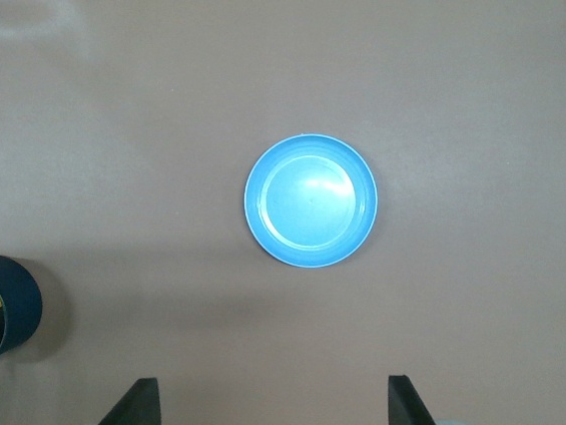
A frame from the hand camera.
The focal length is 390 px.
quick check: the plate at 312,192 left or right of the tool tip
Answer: right
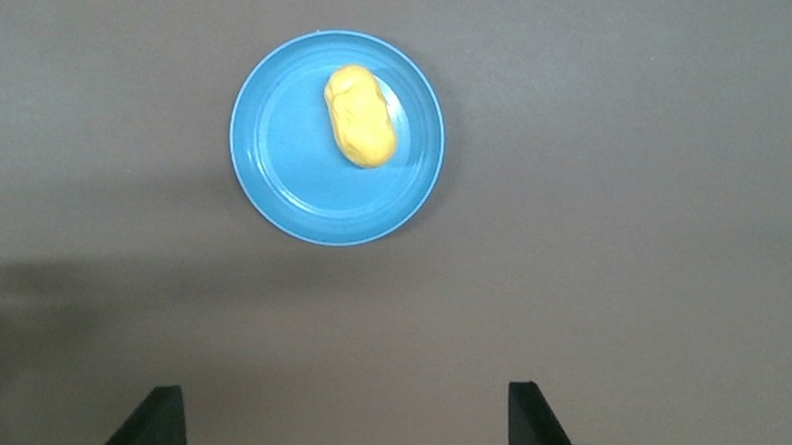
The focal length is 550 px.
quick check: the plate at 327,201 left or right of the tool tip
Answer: left
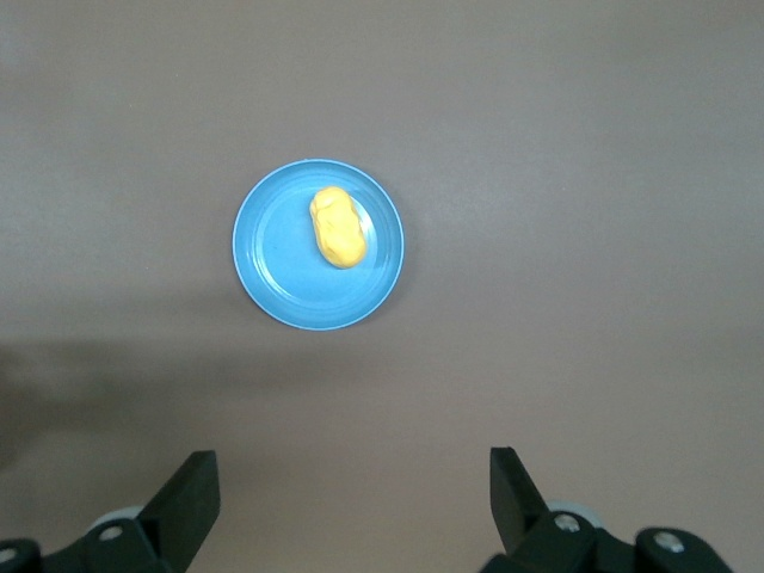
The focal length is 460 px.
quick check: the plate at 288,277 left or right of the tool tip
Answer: left
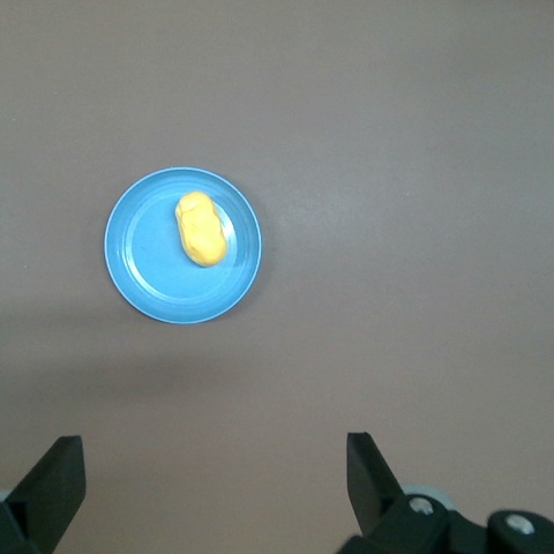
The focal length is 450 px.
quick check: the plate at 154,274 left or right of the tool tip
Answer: left
